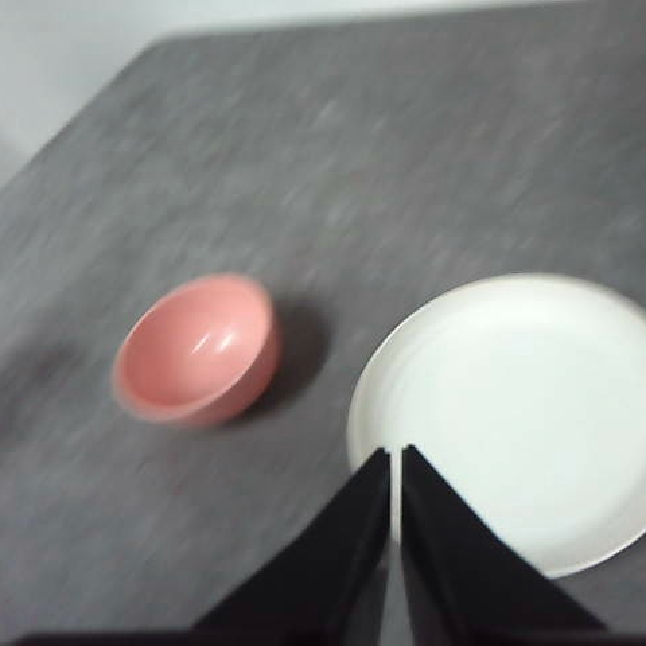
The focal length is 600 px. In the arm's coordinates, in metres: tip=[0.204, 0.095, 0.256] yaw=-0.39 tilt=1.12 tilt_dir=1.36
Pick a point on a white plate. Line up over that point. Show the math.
White plate: pixel (529, 412)
Where the gripper would land: below the image
Gap right in the image ~ 0.008 m
Gap up in the image ~ 0.148 m
Image right, in the arm's axes = (cos(yaw), sin(yaw)) = (cos(-0.39), sin(-0.39)) = (0.925, -0.380)
Image up, in the arm's axes = (-sin(yaw), cos(yaw)) = (0.380, 0.925)
Move = gap right * image right + gap up * image up = 0.008 * (0.925, -0.380) + 0.148 * (0.380, 0.925) = (0.064, 0.134) m
Goal = tip + move = (0.204, 0.095) + (0.064, 0.134) = (0.268, 0.229) m
Length of the move = sqrt(0.064**2 + 0.134**2) = 0.148 m
Lined up before the move (within 0.02 m)? 0.148 >= 0.02, so no
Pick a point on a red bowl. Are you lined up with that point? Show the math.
Red bowl: pixel (199, 349)
Where the gripper would land: below the image
Gap right in the image ~ -0.236 m
Gap up in the image ~ 0.243 m
Image right, in the arm's axes = (cos(yaw), sin(yaw)) = (cos(-0.39), sin(-0.39)) = (0.925, -0.380)
Image up, in the arm's axes = (-sin(yaw), cos(yaw)) = (0.380, 0.925)
Move = gap right * image right + gap up * image up = -0.236 * (0.925, -0.380) + 0.243 * (0.380, 0.925) = (-0.126, 0.314) m
Goal = tip + move = (0.204, 0.095) + (-0.126, 0.314) = (0.078, 0.409) m
Length of the move = sqrt((-0.126)**2 + 0.314**2) = 0.338 m
Lined up (within 0.02 m)? 0.338 >= 0.02, so no
